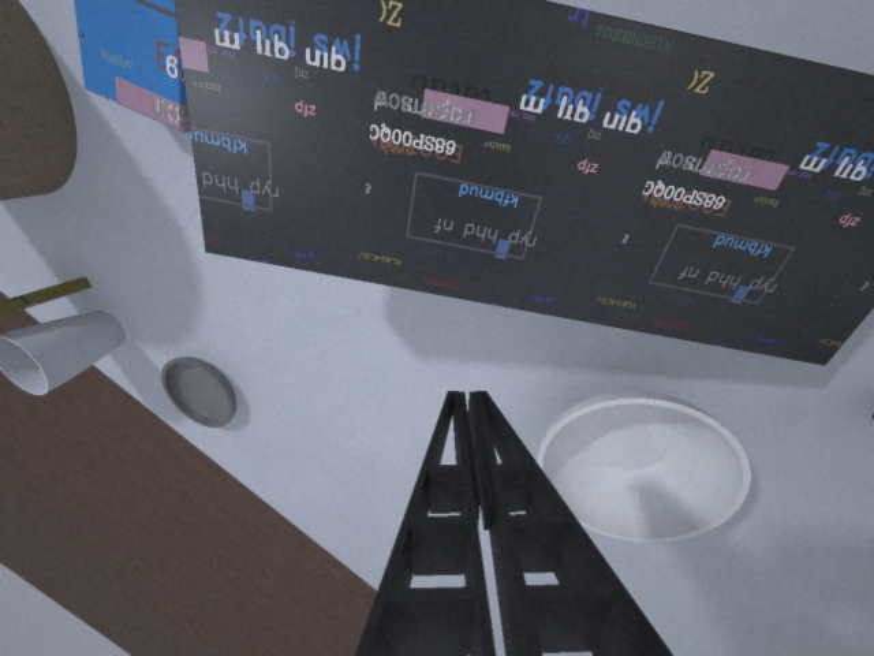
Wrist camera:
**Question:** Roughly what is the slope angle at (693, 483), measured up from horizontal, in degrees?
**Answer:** 46 degrees

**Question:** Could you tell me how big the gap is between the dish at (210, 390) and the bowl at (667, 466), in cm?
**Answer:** 23.4 cm

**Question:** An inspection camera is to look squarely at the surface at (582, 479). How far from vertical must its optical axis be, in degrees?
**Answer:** 43 degrees

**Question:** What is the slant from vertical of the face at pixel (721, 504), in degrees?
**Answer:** 14 degrees

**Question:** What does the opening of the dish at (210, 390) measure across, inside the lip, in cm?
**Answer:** 6.0 cm

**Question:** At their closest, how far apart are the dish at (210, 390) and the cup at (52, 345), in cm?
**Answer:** 4.4 cm

